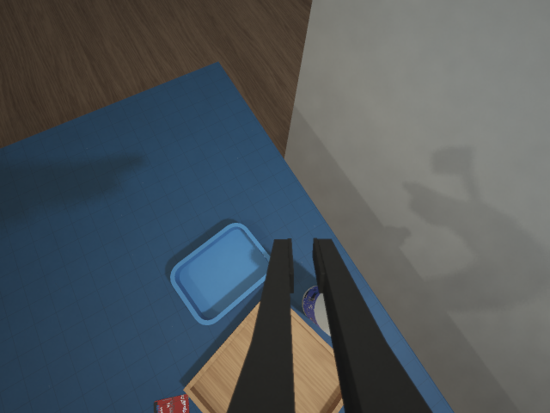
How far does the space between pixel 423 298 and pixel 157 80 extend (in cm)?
201.2

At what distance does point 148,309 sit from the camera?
0.414m

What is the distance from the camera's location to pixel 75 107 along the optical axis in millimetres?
1574

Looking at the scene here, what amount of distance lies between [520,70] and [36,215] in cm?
83.6

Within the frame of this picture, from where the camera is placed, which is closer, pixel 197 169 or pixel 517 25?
pixel 517 25

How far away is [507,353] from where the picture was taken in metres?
0.603

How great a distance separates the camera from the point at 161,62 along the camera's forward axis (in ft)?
5.657

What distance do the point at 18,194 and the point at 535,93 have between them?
886 millimetres

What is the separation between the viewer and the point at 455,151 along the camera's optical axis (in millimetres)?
464

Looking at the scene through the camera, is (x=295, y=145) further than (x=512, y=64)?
Yes

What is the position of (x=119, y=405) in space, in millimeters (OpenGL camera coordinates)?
(-246, -314, -371)

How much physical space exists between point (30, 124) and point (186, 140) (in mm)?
1757

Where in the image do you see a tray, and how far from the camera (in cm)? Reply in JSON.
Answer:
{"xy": [220, 273], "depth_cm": 43.5}

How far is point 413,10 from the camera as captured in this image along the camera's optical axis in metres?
0.407

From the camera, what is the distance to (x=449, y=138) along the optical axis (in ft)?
1.514

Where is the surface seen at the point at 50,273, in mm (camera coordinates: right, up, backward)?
(-405, -120, -423)

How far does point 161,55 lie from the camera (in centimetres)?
174.3

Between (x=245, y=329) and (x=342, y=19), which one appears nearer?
(x=245, y=329)
